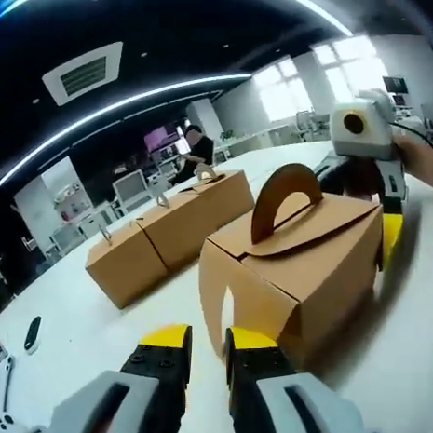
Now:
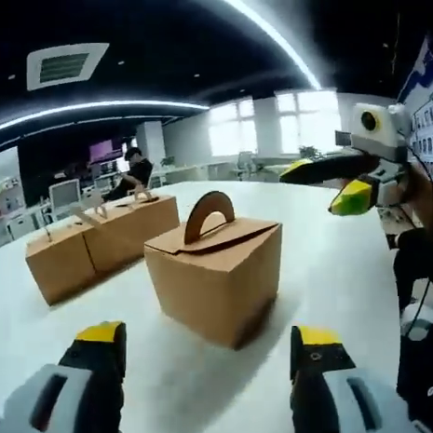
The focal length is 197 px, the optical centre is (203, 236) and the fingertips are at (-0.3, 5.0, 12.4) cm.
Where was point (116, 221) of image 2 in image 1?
[181, 209]
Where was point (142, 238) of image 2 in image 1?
[215, 223]
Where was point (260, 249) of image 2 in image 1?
[355, 249]
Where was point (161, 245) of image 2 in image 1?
[225, 242]
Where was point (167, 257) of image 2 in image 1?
[231, 262]
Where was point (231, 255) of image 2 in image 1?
[317, 261]
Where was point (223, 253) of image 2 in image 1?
[306, 256]
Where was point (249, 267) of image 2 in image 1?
[342, 274]
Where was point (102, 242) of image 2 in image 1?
[169, 234]
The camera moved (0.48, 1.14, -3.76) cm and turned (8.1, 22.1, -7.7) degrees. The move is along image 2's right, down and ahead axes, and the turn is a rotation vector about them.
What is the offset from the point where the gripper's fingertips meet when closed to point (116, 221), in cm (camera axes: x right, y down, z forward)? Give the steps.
Match in image 1: (181, 209)
Lens distortion: too large to triangulate
Depth by eye ~ 28.7 cm
Right of the camera ~ -13.6 cm
Down from the camera ~ -2.5 cm
Offset = (right, down, depth) - fingertips = (-13.6, -2.5, 28.7) - (-0.3, 5.0, 12.4) = (-13.3, -7.5, 16.3) cm
Would closing now pinch that exact spot? no
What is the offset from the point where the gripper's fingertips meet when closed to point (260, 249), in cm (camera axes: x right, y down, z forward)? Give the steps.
Match in image 1: (355, 249)
Lens distortion: too large to triangulate
Depth by eye ~ 14.8 cm
Right of the camera = (x - centre x) * depth / focal length = (260 - 203) * 14.8 / 197 = 4.3 cm
Down from the camera = (y - centre y) * depth / focal length = (249 - 236) * 14.8 / 197 = 1.0 cm
Offset = (right, down, depth) - fingertips = (4.3, 1.0, 14.8) - (-0.3, 5.0, 12.4) = (4.6, -4.0, 2.4) cm
Would closing now pinch that exact spot? no
